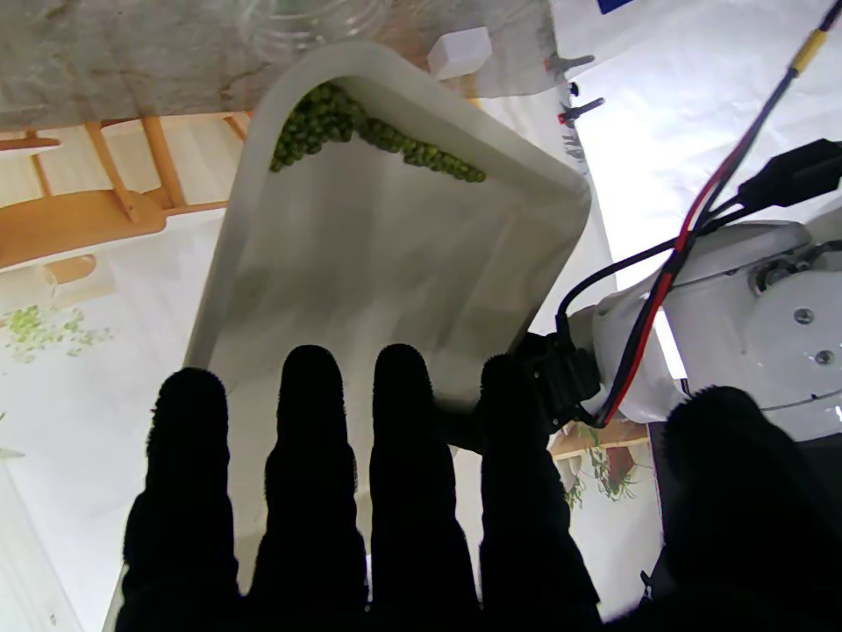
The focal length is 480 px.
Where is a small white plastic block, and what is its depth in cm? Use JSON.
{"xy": [460, 51], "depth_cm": 54.4}
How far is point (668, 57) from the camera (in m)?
1.44
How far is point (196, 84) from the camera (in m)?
0.47
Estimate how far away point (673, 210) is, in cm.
159.8
